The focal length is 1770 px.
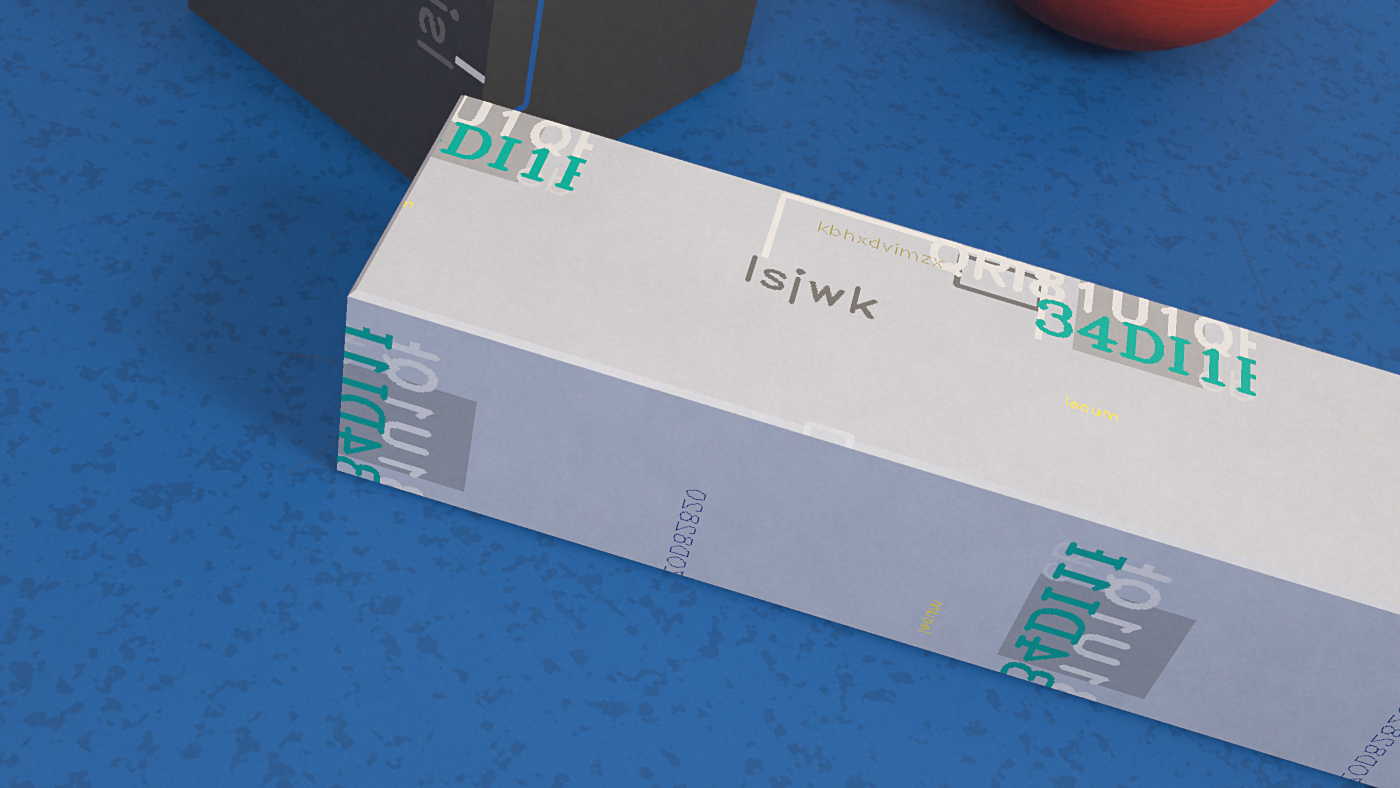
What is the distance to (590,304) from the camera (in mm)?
239

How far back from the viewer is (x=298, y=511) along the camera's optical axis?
253 mm

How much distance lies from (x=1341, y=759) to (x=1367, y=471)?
0.042 metres

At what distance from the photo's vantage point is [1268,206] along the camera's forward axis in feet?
1.139

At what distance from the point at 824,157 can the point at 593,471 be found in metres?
0.109

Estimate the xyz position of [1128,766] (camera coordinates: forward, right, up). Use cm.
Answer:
(25.0, 6.0, -5.2)

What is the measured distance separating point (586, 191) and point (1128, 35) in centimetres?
14.6

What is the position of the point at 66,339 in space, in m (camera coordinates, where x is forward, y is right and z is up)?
(0.266, -0.095, 0.008)

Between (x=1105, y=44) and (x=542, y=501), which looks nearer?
(x=542, y=501)

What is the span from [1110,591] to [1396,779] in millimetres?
54

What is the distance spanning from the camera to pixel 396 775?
0.745 feet

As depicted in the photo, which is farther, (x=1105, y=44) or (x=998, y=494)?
(x=1105, y=44)

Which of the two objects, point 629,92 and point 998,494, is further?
point 629,92

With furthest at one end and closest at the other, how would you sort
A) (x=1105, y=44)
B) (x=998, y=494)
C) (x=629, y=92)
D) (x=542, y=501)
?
(x=1105, y=44) → (x=629, y=92) → (x=542, y=501) → (x=998, y=494)

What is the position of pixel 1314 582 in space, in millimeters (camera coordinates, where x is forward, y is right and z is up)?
(230, 80, -24)

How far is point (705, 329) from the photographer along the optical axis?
0.240 meters

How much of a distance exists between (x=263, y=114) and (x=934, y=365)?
0.442 ft

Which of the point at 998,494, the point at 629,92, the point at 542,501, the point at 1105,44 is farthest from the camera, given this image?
the point at 1105,44

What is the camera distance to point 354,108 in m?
0.305

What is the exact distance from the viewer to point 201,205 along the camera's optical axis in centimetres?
29.1

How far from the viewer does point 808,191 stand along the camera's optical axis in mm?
323

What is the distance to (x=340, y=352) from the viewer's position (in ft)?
0.902
